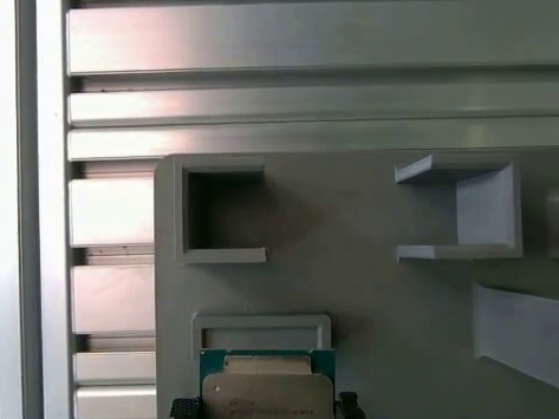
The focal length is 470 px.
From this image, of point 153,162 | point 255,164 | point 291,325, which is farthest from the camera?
point 153,162

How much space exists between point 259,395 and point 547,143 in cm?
17.9

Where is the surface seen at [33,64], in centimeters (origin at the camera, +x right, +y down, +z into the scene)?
(-11.5, -6.8, 21.3)

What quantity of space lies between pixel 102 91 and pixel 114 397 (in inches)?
5.61

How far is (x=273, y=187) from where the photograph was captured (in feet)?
0.691

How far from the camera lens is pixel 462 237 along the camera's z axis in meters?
0.212

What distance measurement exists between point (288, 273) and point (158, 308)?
6.0cm

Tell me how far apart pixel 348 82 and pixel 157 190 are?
101 mm

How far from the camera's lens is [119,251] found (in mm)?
212

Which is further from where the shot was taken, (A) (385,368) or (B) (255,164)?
(A) (385,368)

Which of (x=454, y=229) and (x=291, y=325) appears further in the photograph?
(x=454, y=229)

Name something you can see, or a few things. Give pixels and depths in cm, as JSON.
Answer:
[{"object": "grey holder tray", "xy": [372, 332], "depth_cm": 20.9}]

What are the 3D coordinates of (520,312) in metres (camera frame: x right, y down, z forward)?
(0.091, 0.039, 0.184)

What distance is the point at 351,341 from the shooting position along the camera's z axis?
0.208 metres

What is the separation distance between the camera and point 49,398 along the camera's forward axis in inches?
7.98

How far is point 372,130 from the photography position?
0.223 meters

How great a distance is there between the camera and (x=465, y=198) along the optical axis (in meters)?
0.209

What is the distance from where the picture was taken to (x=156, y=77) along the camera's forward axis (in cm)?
21.7
